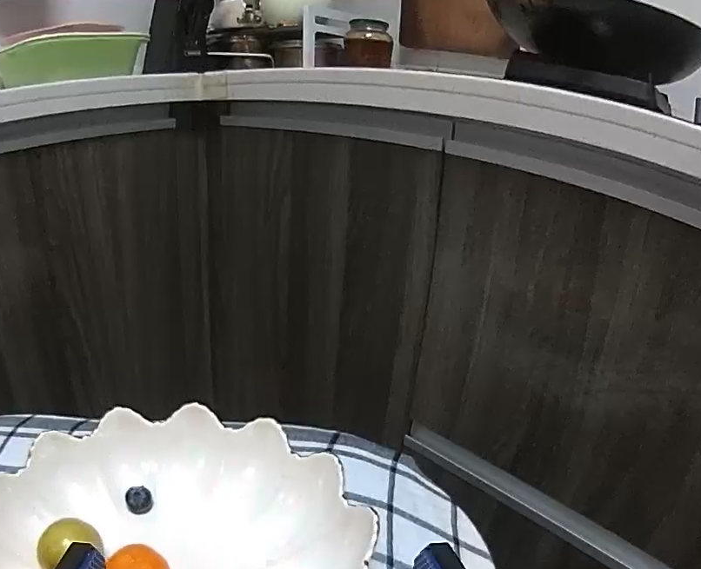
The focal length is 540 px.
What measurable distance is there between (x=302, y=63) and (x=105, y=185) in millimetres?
575

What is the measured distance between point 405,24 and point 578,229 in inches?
32.09

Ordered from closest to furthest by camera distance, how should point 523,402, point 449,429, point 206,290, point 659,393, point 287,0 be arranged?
point 659,393
point 523,402
point 449,429
point 206,290
point 287,0

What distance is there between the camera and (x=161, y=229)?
734 millimetres

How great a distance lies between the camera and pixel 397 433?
637mm

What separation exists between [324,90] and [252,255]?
0.887ft

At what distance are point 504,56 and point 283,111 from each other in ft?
1.818

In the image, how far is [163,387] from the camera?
0.808m

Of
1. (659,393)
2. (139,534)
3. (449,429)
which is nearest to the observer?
(139,534)

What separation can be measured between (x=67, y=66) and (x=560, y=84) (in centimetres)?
78.0

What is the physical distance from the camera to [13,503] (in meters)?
0.307

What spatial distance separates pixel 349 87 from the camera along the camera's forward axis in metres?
0.540

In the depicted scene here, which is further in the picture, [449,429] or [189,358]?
[189,358]

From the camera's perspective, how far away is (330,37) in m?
1.085

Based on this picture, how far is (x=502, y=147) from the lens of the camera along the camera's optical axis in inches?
18.75

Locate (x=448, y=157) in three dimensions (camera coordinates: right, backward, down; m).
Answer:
(0.097, -0.514, -0.127)

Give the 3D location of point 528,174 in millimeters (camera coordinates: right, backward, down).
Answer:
(162, -465, -105)

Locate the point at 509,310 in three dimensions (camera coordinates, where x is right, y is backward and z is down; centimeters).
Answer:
(15.4, -50.7, 2.0)

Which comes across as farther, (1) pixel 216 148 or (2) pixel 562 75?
(1) pixel 216 148

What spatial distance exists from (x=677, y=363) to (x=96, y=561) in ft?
1.503

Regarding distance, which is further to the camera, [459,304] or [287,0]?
[287,0]

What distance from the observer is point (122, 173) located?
26.06 inches

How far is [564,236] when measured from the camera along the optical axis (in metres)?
0.454
